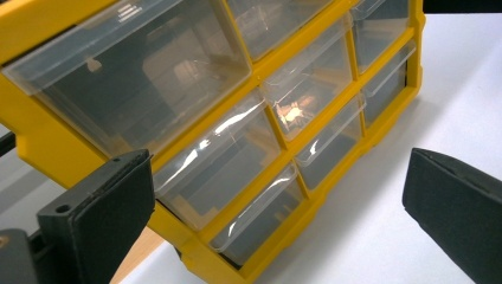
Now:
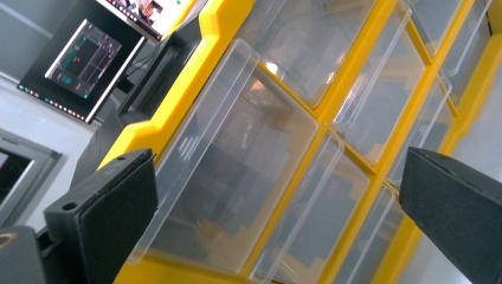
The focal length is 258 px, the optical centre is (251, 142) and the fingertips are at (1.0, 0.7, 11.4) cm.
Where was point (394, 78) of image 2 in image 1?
[327, 84]
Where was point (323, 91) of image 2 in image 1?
[265, 51]
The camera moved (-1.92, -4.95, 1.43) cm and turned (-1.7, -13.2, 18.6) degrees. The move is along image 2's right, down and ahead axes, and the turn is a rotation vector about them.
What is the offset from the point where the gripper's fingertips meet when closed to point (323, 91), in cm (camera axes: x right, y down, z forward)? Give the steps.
Match in image 1: (265, 51)
Lens distortion: small
Without the rotation = (265, 51) rotated by (1.7, 13.2, -18.6) degrees = (293, 30)
Parallax in y = 30 - 91 = -61 px
Pixels from centre = 30 - 142 = -112 px
Depth = (focal length * move down - pixels from centre * move ahead) / parallax = (258 * (-4.95) - (-112) * 1.43) / (-61) = (-1277.1 - (-160.16)) / (-61) = -1116.94 / (-61) = 18.3 cm
Right of the camera = (x - centre x) * depth / focal length = (323 - 251) * 18.3 / 258 = 5.1 cm
Down from the camera = (y - centre y) * depth / focal length = (91 - 142) * 18.3 / 258 = -3.6 cm
Offset = (right, down, depth) - fingertips = (5.1, -3.6, 18.3) - (1.0, 0.7, 11.4) = (4.1, -4.3, 6.9) cm
Would the fingertips close on that exact spot? no
